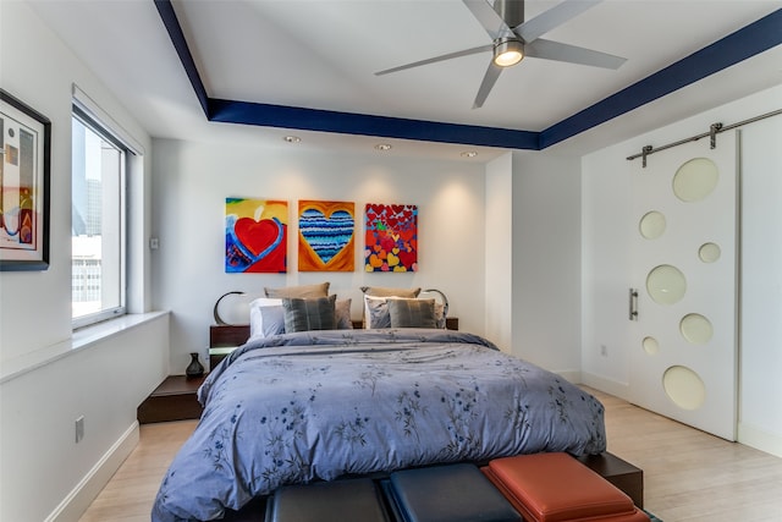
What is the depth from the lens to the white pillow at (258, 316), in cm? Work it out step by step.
Edges: (264, 297), (264, 337)
Real size across the view ≈ 33.6 cm
Apparent size = 337 - 297 = 40 px
Focal length ≈ 390 px
Depth = focal length · real size / apparent size = 390 · 33.6 / 40 = 327.6 cm
